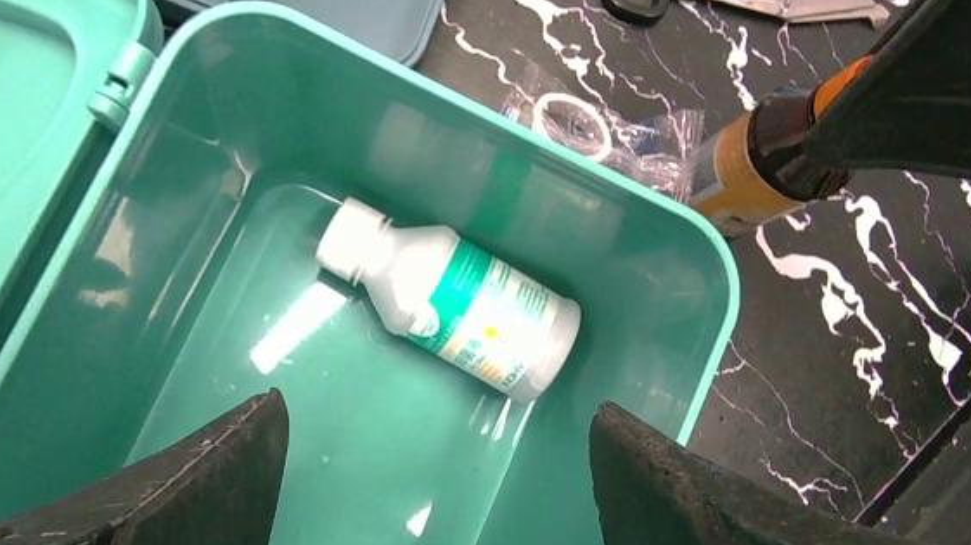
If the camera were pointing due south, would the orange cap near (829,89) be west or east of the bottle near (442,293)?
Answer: west
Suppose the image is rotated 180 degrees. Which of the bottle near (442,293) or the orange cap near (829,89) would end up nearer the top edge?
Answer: the bottle
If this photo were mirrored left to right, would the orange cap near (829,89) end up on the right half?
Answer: no
